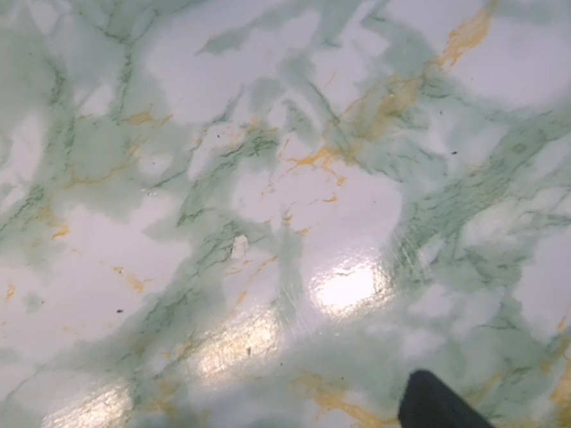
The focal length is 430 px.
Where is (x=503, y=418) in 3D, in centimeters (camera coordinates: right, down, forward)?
(9.3, 8.4, 23.9)

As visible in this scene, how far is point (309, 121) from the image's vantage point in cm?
19.3

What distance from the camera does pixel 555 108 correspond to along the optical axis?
0.21 metres

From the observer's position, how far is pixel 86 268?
18.9 cm

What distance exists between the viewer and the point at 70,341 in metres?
0.20

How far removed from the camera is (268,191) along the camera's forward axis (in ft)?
0.65

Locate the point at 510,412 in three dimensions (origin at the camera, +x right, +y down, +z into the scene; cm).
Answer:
(9.5, 8.1, 23.9)

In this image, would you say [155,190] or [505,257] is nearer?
[155,190]

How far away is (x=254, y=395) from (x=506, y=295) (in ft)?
0.39

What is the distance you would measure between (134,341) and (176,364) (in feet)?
0.07

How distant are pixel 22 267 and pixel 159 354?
0.245 ft

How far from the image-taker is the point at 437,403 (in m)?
0.09

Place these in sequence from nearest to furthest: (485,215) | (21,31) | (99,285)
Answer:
1. (21,31)
2. (99,285)
3. (485,215)

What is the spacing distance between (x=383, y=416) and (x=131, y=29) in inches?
7.88

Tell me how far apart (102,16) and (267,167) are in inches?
3.75

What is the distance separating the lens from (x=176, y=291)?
0.653ft

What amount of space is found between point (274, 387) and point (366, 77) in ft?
0.45

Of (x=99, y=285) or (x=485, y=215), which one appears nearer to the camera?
(x=99, y=285)

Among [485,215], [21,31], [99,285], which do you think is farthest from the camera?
[485,215]

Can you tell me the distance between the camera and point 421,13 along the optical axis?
19.2 centimetres

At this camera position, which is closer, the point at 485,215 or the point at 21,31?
the point at 21,31

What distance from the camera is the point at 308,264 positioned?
207mm

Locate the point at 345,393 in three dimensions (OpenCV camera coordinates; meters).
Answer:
(0.024, 0.075, 0.224)
